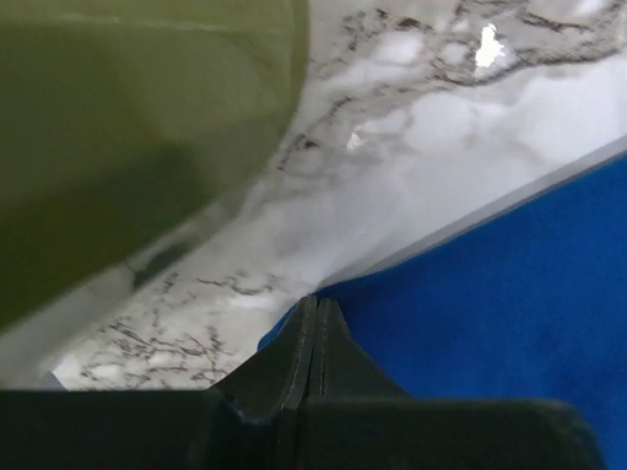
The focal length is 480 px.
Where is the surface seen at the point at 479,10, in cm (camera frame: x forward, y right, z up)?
(10.7, 3.7, 5.0)

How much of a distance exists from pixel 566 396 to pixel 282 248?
3.69 inches

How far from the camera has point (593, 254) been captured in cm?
11.4

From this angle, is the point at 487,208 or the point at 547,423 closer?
the point at 547,423

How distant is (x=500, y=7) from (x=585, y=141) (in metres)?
0.036

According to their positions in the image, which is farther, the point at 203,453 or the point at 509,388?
the point at 509,388

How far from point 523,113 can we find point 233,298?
0.109 metres

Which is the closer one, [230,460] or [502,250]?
[230,460]

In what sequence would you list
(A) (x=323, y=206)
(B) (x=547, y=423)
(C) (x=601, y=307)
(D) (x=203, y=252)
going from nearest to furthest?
(B) (x=547, y=423), (C) (x=601, y=307), (A) (x=323, y=206), (D) (x=203, y=252)

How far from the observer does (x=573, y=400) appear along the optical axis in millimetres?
129

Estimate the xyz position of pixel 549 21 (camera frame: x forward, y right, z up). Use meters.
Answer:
(0.102, 0.051, 0.046)

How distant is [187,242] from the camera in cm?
16.8

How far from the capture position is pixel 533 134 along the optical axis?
11.1 cm

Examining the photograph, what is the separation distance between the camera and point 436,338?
0.141 metres

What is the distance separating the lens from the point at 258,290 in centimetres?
16.3

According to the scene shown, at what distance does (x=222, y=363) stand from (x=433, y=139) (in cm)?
11.7

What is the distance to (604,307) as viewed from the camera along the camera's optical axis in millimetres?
117

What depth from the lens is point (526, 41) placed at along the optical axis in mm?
105

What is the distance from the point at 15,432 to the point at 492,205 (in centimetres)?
11.2

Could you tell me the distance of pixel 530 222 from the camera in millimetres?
118

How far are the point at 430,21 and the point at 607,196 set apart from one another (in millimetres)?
58

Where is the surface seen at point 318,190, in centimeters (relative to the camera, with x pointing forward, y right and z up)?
(14.0, 0.2, 1.3)

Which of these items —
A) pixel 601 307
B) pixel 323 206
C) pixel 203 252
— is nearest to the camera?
pixel 601 307
